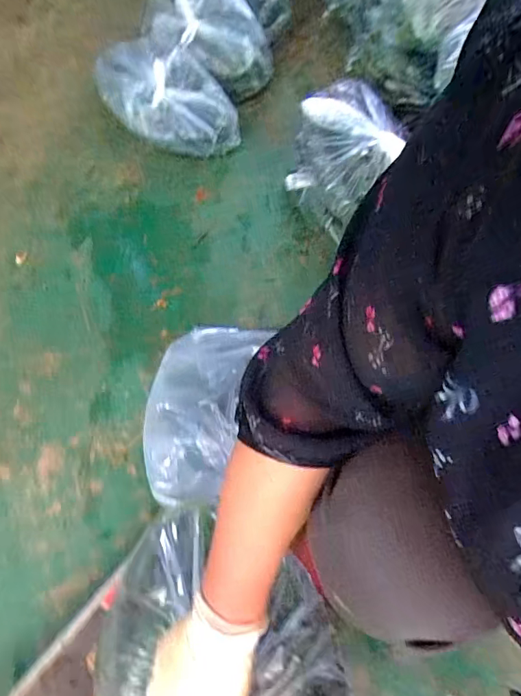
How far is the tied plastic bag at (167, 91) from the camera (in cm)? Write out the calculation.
Edge pixels: (111, 44), (222, 155)
True size: about 32.1 cm
Size in the image = sqrt((222 - 111)^2 + (155 - 44)^2) = 157 px
Focal length: about 460 px
Distance from the camera = focal length * true size / size in the image = 460 * 32.1 / 157 = 94.1 cm
